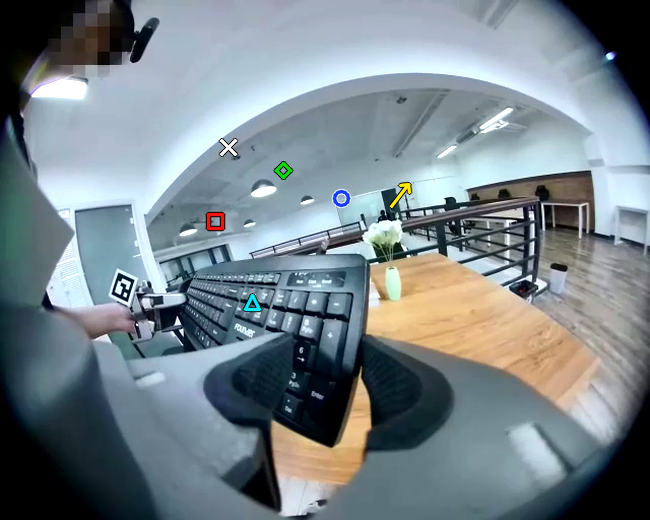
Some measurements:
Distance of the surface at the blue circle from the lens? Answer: 19.6ft
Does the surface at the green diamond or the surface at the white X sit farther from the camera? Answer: the surface at the green diamond
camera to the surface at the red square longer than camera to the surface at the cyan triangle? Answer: yes
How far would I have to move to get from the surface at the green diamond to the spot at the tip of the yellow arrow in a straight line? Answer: 16.0ft
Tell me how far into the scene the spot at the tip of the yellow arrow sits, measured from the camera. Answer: 18.0ft
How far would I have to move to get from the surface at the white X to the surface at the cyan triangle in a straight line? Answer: 6.0ft
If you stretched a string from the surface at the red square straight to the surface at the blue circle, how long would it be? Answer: 16.1ft
